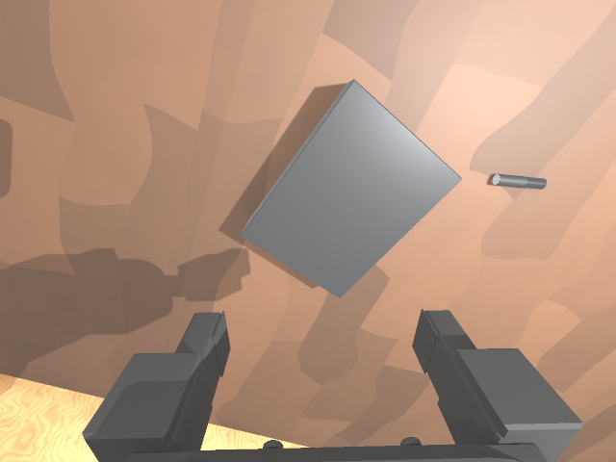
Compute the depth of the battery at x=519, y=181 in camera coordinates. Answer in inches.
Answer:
It's 9.6 in away.
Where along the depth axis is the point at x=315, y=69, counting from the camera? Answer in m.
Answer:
I'd estimate 0.216 m.
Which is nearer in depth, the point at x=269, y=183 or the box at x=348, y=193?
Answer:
I'd say the box at x=348, y=193.
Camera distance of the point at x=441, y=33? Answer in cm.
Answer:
20.5 cm from the camera.
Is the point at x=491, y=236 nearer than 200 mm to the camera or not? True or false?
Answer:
False.
